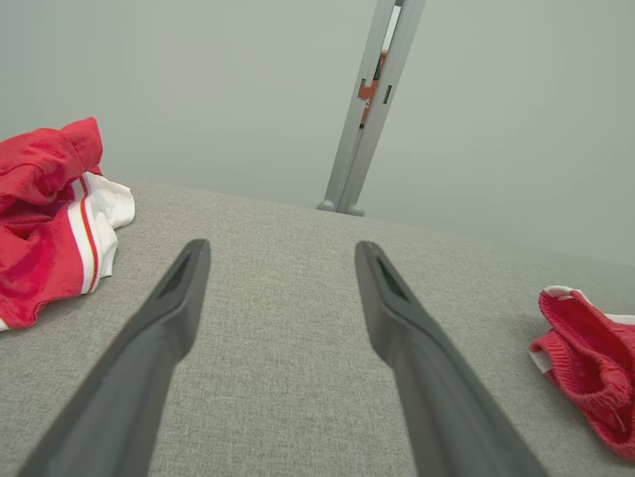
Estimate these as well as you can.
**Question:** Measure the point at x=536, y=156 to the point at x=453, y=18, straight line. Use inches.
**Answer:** 13.8 inches.

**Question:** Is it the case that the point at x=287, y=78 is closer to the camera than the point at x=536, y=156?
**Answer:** Yes.

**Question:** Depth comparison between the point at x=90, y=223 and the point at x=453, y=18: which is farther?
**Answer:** The point at x=453, y=18.

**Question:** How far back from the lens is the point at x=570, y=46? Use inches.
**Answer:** 28.2 inches.

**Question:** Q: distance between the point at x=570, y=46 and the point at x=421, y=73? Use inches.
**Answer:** 11.0 inches.

